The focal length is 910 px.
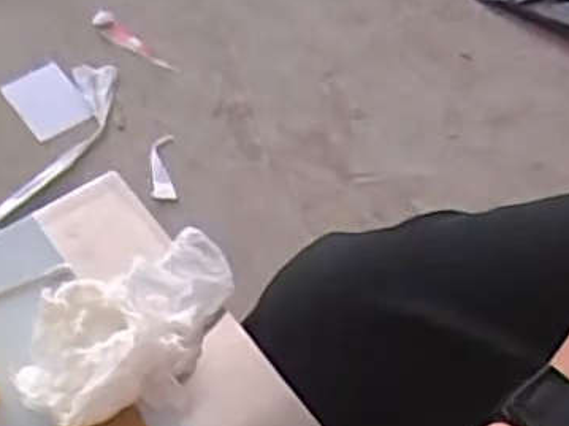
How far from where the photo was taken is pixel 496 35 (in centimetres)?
119.1

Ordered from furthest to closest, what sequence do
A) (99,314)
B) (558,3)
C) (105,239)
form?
(558,3)
(105,239)
(99,314)

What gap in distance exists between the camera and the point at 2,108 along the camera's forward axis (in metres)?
1.131

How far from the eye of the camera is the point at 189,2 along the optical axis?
48.38 inches

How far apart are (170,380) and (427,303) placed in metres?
0.120

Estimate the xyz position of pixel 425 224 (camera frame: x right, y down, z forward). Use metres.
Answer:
(0.068, 0.005, 0.445)

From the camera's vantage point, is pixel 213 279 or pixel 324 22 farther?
pixel 324 22

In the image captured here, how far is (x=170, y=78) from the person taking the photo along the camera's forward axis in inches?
45.73

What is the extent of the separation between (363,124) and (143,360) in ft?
2.469

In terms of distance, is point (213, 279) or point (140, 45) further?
point (140, 45)

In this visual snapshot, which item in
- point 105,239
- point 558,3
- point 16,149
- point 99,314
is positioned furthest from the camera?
point 558,3

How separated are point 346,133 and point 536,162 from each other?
0.740 feet

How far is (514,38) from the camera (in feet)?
3.887

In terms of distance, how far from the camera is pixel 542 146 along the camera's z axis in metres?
1.096

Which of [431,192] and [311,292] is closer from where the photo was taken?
[311,292]

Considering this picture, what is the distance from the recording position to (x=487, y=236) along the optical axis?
1.421 feet

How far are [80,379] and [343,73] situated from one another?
0.816m

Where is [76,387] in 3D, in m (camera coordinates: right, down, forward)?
(-0.093, 0.078, 0.402)

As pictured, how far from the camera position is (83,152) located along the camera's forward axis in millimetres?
1095

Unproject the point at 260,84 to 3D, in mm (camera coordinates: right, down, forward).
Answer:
(-30, -162, 1151)

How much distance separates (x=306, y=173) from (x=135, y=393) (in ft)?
2.291

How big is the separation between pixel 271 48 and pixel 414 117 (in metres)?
0.209

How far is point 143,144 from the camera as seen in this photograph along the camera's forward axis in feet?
3.707
